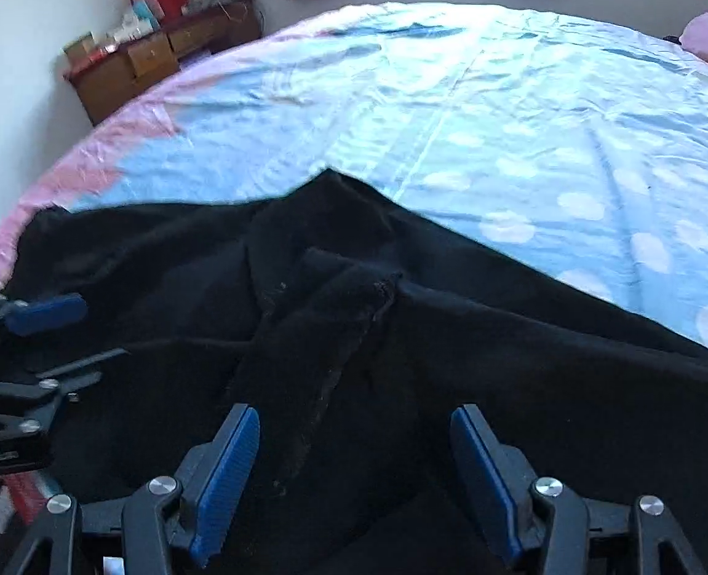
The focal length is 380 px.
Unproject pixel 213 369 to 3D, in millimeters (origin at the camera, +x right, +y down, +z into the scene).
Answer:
(-63, 36, 159)

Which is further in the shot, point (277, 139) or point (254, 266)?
point (277, 139)

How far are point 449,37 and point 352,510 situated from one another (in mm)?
705

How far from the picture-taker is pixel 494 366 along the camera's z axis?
12.3 centimetres

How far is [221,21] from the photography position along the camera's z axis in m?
1.78

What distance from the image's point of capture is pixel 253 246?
7.52 inches

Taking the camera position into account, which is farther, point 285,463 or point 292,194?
point 292,194

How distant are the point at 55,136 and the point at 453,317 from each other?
2.35 meters

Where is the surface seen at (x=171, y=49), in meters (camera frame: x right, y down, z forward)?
(-0.945, -1.268, 1.528)

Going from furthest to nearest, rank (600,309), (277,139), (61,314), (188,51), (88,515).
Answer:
(188,51)
(277,139)
(61,314)
(600,309)
(88,515)

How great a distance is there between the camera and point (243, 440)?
3.83 inches

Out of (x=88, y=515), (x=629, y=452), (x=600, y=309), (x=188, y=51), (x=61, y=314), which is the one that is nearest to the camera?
(x=88, y=515)

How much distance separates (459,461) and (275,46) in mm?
798

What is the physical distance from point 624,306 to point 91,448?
0.906 feet

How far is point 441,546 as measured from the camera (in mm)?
99

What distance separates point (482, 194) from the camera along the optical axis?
22.3 centimetres

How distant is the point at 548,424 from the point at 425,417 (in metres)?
0.04

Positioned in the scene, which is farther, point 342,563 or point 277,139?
point 277,139

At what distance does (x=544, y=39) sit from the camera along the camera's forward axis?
0.53 meters

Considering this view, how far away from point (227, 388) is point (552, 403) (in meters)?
0.12

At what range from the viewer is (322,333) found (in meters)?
0.13

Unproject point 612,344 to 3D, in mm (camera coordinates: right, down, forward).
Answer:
(97, 20, 117)

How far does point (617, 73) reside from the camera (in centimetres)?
37.6
